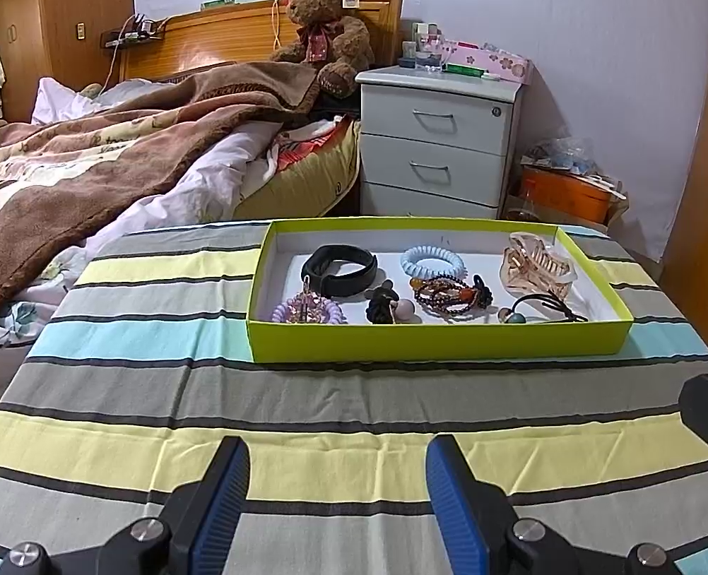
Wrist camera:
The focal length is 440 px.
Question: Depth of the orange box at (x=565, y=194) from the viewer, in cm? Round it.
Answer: 119 centimeters.

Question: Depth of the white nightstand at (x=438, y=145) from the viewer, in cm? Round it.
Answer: 106 centimeters.

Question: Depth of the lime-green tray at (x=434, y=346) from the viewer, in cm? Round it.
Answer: 28 centimeters.

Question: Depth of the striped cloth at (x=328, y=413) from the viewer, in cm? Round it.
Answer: 25 centimeters.

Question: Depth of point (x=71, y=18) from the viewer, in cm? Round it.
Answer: 148 centimeters.

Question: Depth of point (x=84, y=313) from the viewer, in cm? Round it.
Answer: 32 centimeters.

